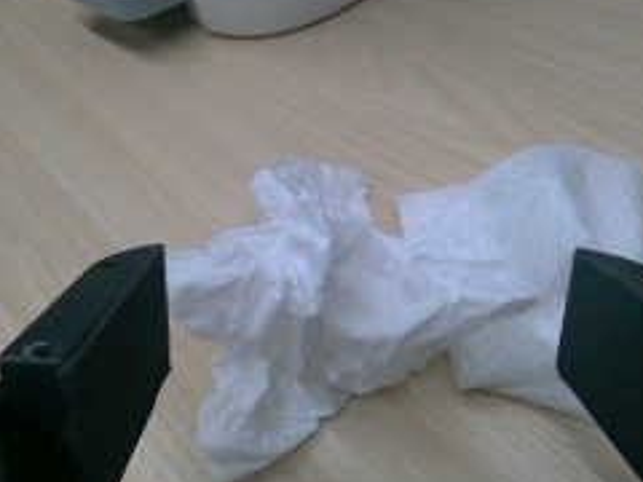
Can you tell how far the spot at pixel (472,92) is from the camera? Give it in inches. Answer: ~10 inches
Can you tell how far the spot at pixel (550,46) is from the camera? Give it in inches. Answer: ~10 inches
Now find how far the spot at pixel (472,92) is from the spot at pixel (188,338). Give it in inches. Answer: ~6 inches
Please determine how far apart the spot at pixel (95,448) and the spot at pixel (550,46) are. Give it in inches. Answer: ~10 inches
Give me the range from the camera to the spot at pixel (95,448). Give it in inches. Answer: ~3 inches
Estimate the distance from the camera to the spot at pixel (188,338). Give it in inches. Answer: ~7 inches
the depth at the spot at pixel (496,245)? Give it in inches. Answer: ~7 inches
